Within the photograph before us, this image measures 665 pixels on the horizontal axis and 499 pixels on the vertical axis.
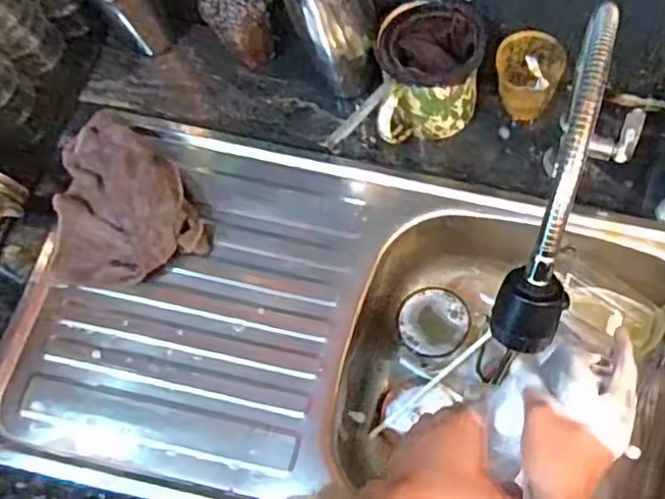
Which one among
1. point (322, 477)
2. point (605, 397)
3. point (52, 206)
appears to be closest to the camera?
point (605, 397)

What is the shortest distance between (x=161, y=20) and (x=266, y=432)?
499 mm

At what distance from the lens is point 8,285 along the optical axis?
0.78 meters

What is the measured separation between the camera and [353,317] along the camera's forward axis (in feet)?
2.23

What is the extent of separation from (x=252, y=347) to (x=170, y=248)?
5.15 inches

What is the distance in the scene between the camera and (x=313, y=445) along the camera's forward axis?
62.8cm

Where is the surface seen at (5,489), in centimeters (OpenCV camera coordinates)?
(-30.5, 23.4, 66.1)

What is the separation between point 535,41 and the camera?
69.6 cm

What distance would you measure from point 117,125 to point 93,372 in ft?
0.89

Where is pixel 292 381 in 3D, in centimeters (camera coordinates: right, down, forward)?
(-3.8, 13.7, 66.2)

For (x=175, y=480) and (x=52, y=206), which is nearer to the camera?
(x=175, y=480)

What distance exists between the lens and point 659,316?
67.5cm

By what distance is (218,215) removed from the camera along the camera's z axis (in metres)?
0.74

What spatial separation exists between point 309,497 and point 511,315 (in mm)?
298

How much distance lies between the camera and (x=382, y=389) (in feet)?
2.42

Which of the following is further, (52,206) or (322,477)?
(52,206)

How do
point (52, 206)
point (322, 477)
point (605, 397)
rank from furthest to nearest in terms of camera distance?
point (52, 206)
point (322, 477)
point (605, 397)

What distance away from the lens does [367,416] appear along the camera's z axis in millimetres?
728

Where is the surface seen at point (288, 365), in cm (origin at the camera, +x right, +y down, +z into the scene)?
(-4.2, 12.2, 67.2)

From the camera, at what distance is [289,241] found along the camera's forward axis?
0.73 metres

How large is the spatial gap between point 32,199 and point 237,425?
13.65 inches

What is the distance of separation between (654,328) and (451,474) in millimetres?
359
